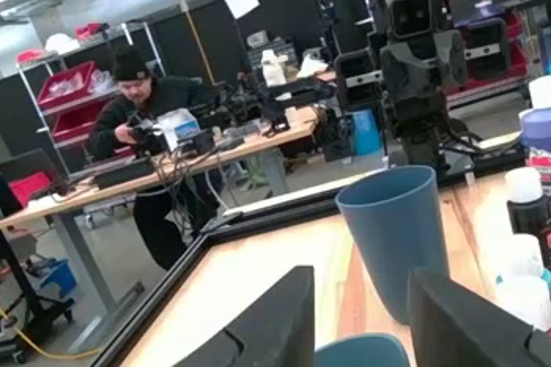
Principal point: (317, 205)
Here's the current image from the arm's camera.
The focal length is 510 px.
Locate the dark cup relative to the gripper fingertips. Express the answer as x, y, z in cm on the camera axes x right, y up, z forward.
Answer:
4.5, 1.8, 29.0
